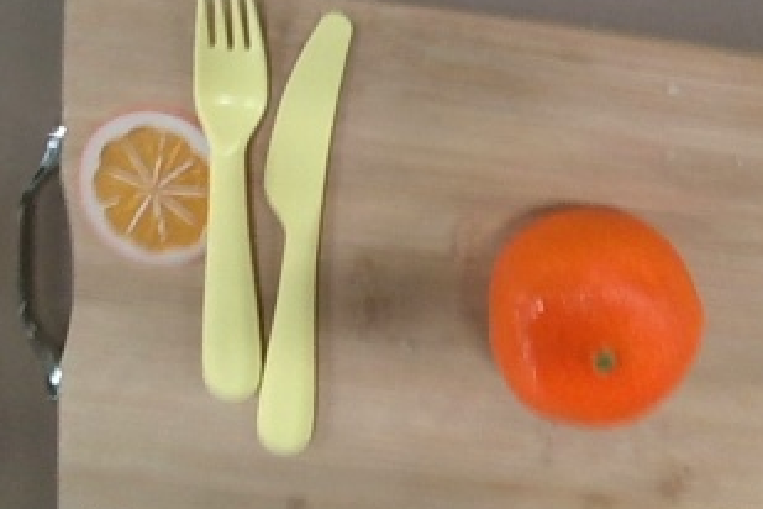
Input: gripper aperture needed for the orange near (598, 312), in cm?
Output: 7.3 centimeters
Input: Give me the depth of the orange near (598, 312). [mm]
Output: 310 millimeters
